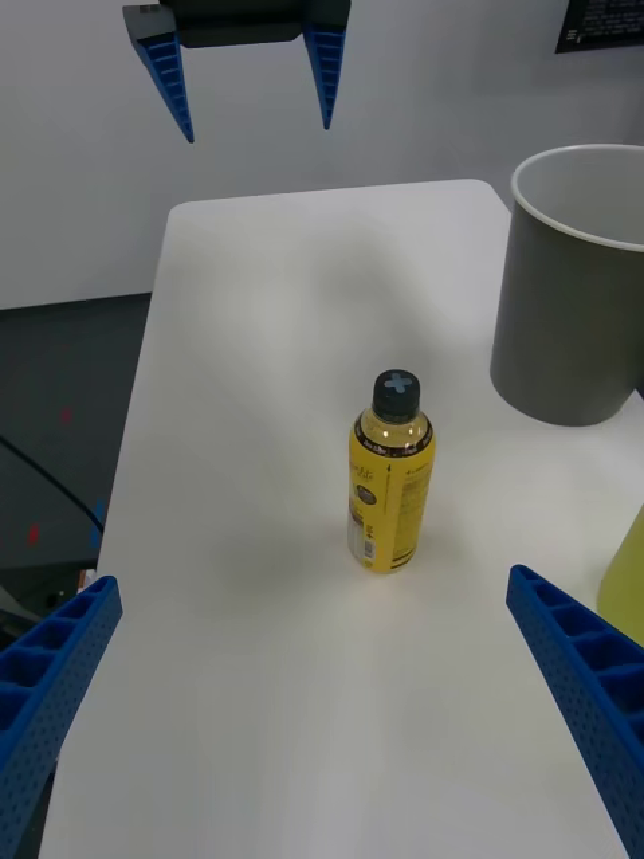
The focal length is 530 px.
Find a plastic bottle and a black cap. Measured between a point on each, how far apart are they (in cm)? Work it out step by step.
Plastic bottle: pixel (392, 451), depth ≈ 35.7 cm
Black cap: pixel (392, 395), depth ≈ 33.7 cm
Gap across the image ≈ 3.7 cm
Depth gap = 35.7 - 33.7 = 2.0 cm
Total distance = sqrt(gap across the image^2 + depth gap^2) = sqrt(3.7^2 + 2.0^2) = 4.2 cm
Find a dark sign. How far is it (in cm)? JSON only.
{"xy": [582, 24], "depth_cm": 126.8}
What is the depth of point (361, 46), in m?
1.512
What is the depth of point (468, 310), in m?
0.732
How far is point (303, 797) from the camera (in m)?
0.364
